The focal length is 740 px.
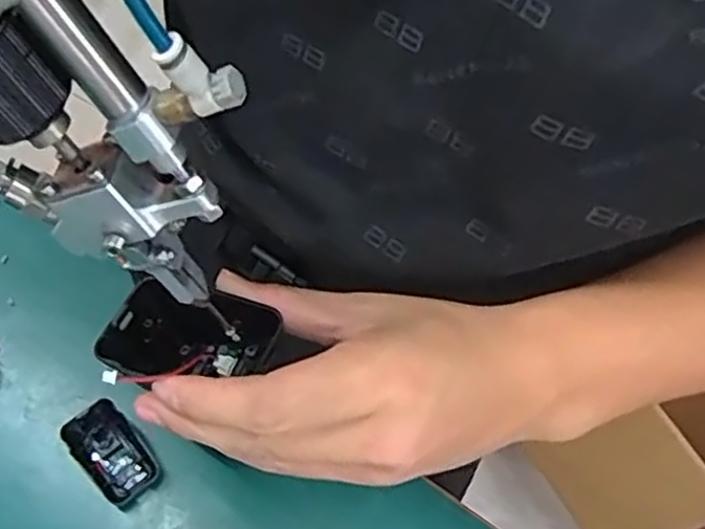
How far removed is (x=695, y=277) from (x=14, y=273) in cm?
48.7

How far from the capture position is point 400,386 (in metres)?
0.238

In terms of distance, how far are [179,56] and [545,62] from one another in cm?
12.2

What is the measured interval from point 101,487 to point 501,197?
36.3 centimetres

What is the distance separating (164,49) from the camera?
0.549ft

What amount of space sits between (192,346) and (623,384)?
0.167 m

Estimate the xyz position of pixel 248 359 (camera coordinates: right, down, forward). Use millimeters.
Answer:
(-40, 37, 277)

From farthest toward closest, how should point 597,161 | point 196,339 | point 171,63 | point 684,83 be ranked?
point 196,339, point 597,161, point 684,83, point 171,63

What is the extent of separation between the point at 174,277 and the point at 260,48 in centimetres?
11.6

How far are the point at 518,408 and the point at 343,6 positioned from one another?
0.158 m

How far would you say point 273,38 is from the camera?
0.979ft

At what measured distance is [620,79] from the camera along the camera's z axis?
23.2cm

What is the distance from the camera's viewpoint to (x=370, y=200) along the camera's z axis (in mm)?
314

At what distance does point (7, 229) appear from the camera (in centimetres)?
58.6

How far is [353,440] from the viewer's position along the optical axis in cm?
24.0

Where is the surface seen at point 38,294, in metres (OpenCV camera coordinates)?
(-0.255, 0.025, 0.570)

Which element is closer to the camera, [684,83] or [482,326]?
[684,83]

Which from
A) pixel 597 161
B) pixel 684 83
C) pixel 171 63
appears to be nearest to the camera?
pixel 171 63

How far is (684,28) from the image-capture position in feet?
0.704

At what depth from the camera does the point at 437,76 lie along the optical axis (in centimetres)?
27.1

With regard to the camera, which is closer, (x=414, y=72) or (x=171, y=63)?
(x=171, y=63)

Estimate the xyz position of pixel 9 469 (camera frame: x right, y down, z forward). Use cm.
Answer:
(-25.3, 15.2, 50.7)
